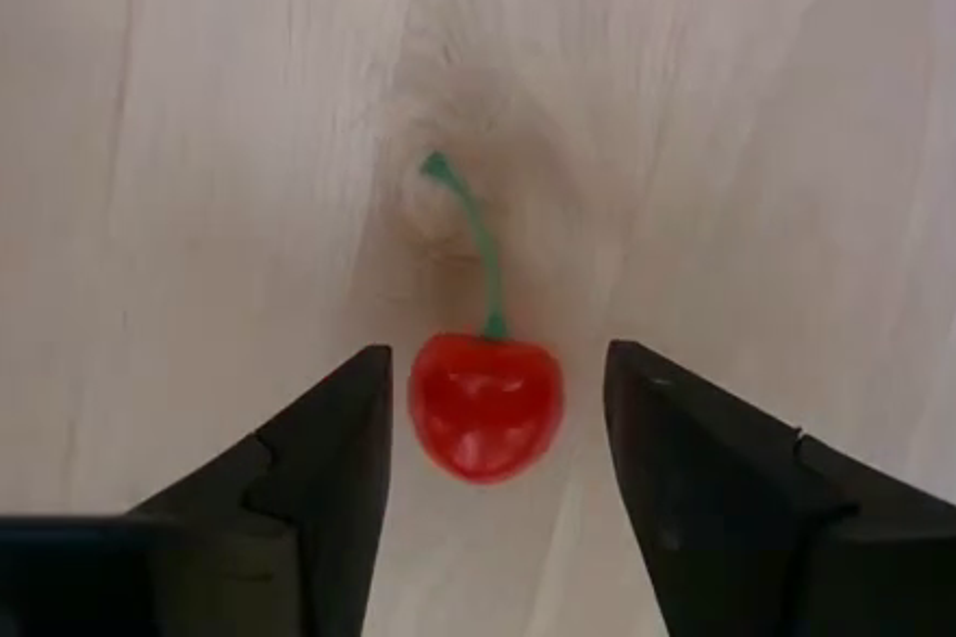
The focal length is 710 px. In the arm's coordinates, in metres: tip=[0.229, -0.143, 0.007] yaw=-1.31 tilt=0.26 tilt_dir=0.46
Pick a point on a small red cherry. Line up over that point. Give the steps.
Small red cherry: pixel (485, 407)
Where the gripper would land: (482, 376)
Error right in the picture: about 0.000 m
Error up in the picture: about -0.003 m
Picture right, in the arm's axes = (cos(yaw), sin(yaw)) = (cos(-1.31), sin(-1.31)) = (0.258, -0.966)
Picture up, in the arm's axes = (-sin(yaw), cos(yaw)) = (0.966, 0.258)
Move = error right * picture right + error up * picture up = 0.000 * (0.258, -0.966) + (-0.003) * (0.966, 0.258) = (-0.003, -0.001) m
Target = tip + move = (0.229, -0.143) + (-0.003, -0.001) = (0.226, -0.144) m
Distance to move = sqrt((-0.003)^2 + (-0.001)^2) = 0.003 m
Already lined up (within 0.02 m)? 0.003 < 0.02, so yes
